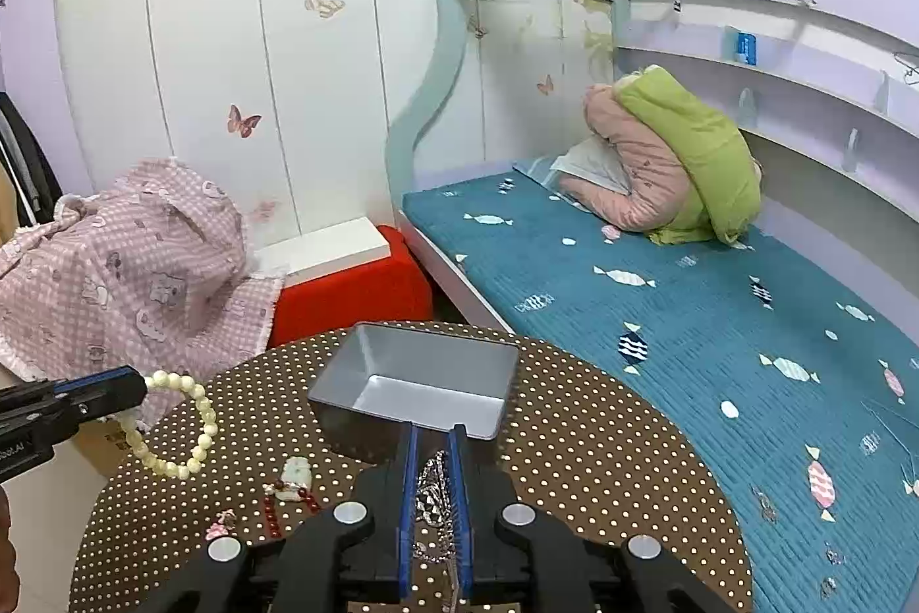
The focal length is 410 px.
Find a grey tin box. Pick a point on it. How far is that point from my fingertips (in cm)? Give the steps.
Where the fingertips would meet: pixel (433, 446), depth ≈ 12.9 cm
Grey tin box: pixel (411, 382), depth ≈ 37.9 cm
Ahead = object depth - fingertip depth = 37.9 - 12.9 = 25.0 cm
Right of the fingertips ≈ -1.9 cm
Down from the fingertips ≈ 0.8 cm
Distance = √(ahead² + right² + down²) = √(25.0² + (-1.9)² + 0.8²) = 25.1 cm
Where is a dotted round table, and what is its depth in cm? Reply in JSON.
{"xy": [596, 466], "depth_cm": 28.8}
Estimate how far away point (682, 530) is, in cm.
23.0
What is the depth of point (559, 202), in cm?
139.0
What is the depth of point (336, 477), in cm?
30.9
